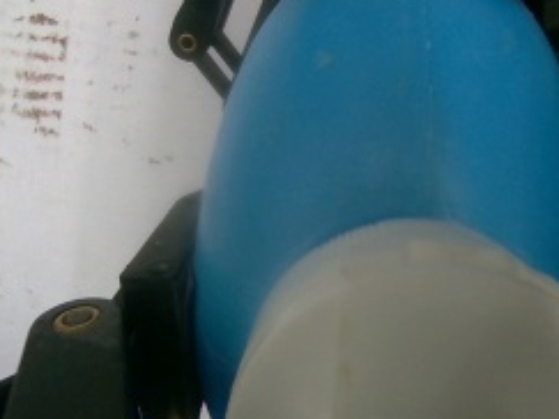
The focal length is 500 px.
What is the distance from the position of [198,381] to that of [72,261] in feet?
0.943

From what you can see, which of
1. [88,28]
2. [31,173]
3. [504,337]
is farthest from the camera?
[31,173]

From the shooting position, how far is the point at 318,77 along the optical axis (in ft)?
0.213

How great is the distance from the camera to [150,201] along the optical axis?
1.072 ft

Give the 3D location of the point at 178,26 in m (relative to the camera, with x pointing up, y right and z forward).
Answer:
(0.048, -0.026, 0.132)

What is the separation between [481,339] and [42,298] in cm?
35.2

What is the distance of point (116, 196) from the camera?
32.8 cm

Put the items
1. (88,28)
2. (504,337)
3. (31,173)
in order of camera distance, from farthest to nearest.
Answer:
1. (31,173)
2. (88,28)
3. (504,337)

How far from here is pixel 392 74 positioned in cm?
6.2

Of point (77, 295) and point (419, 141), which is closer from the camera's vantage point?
point (419, 141)

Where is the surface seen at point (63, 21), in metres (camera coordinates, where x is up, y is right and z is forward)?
(0.112, -0.129, 0.303)

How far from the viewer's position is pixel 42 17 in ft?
0.996

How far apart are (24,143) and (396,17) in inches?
12.33

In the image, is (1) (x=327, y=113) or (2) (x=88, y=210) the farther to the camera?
(2) (x=88, y=210)

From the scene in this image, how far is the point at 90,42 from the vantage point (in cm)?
30.5

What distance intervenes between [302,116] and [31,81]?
0.300m

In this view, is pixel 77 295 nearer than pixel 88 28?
No

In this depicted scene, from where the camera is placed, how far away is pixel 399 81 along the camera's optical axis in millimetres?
62

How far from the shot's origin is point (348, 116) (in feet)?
0.206

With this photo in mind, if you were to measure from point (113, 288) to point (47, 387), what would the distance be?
297 millimetres

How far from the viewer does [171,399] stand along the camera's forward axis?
3.16 inches

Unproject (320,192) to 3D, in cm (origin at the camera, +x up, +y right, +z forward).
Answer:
(0.2, 0.5, 6.2)

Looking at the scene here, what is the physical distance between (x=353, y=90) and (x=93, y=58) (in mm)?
283
